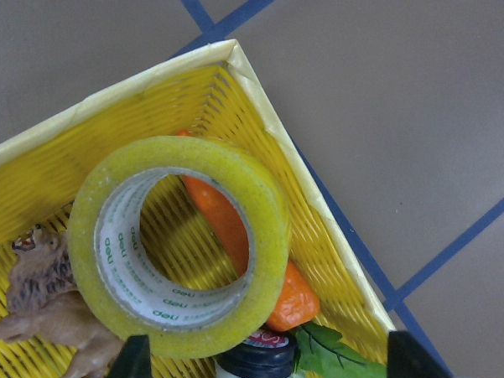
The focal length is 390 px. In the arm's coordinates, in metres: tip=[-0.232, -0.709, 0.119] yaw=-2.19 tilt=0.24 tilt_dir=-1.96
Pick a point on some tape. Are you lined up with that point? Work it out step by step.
Tape: pixel (188, 323)
Where the gripper would land: (251, 322)
Gap right in the image ≈ -0.028 m
Gap up in the image ≈ -0.003 m
Image right, in the arm's axes = (cos(yaw), sin(yaw)) = (cos(-2.19), sin(-2.19)) = (-0.580, -0.814)
Image up, in the arm's axes = (-sin(yaw), cos(yaw)) = (0.814, -0.580)
Move = gap right * image right + gap up * image up = -0.028 * (-0.580, -0.814) + (-0.003) * (0.814, -0.580) = (0.014, 0.025) m
Goal = tip + move = (-0.232, -0.709) + (0.014, 0.025) = (-0.218, -0.684) m
Length of the move = sqrt(0.014^2 + 0.025^2) = 0.029 m
Lined up (within 0.02 m)? 0.029 >= 0.02, so no
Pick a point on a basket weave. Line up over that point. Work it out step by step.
Basket weave: pixel (206, 92)
Where the gripper would land: (251, 322)
Gap right in the image ≈ -0.013 m
Gap up in the image ≈ 0.116 m
Image right, in the arm's axes = (cos(yaw), sin(yaw)) = (cos(-2.19), sin(-2.19)) = (-0.580, -0.814)
Image up, in the arm's axes = (-sin(yaw), cos(yaw)) = (0.814, -0.580)
Move = gap right * image right + gap up * image up = -0.013 * (-0.580, -0.814) + 0.116 * (0.814, -0.580) = (0.102, -0.057) m
Goal = tip + move = (-0.232, -0.709) + (0.102, -0.057) = (-0.130, -0.766) m
Length of the move = sqrt(0.102^2 + (-0.057)^2) = 0.117 m
Already lined up (within 0.02 m)? 0.117 >= 0.02, so no
